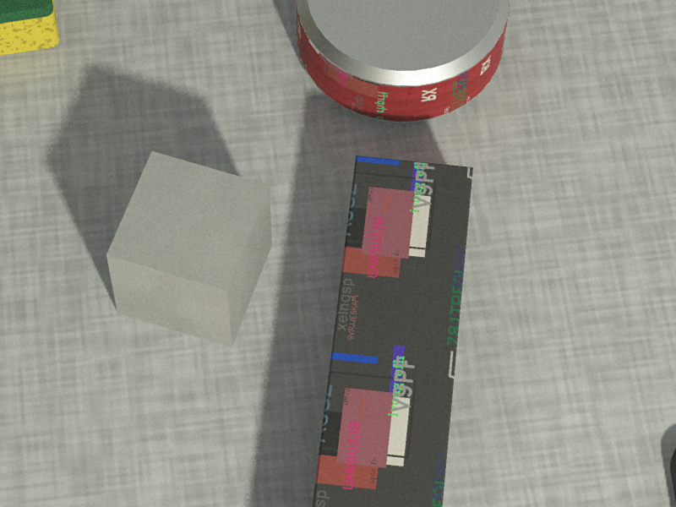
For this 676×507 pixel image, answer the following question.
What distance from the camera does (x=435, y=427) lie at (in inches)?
27.35

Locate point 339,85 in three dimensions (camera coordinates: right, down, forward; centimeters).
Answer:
(0.1, -6.6, 78.3)

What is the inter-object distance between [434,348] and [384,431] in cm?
3.7

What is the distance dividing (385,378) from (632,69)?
0.625 feet

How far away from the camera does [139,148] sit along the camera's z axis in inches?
31.07

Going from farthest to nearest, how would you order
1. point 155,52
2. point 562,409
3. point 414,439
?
1. point 155,52
2. point 562,409
3. point 414,439

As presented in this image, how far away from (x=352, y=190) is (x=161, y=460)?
12.3 centimetres

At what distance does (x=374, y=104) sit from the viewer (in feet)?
2.566

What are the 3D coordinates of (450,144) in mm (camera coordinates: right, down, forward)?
(45, -44, 792)

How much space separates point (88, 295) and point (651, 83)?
244 mm

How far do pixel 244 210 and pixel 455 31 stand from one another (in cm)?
12.0

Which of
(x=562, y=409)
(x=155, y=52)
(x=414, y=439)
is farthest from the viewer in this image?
(x=155, y=52)

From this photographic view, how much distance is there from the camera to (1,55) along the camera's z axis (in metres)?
0.807

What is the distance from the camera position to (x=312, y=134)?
793mm

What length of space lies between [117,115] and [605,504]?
249 mm

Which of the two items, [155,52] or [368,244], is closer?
[368,244]

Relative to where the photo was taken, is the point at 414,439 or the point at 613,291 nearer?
the point at 414,439

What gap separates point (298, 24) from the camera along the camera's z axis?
0.789 metres

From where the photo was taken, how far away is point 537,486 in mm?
722

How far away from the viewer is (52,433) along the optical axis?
0.730 m

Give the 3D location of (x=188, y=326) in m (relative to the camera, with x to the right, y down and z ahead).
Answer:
(-0.056, 0.027, 0.744)

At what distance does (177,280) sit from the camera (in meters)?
0.712
